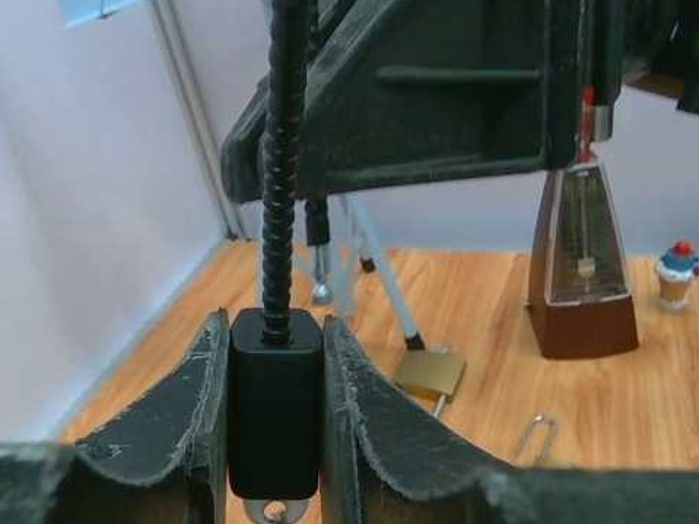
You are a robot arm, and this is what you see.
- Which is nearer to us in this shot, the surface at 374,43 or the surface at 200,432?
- the surface at 200,432
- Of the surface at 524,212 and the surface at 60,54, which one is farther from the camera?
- the surface at 524,212
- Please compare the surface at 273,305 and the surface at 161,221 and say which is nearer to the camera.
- the surface at 273,305
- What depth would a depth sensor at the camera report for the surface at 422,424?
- 88 millimeters
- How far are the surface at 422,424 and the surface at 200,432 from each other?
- 30 millimeters
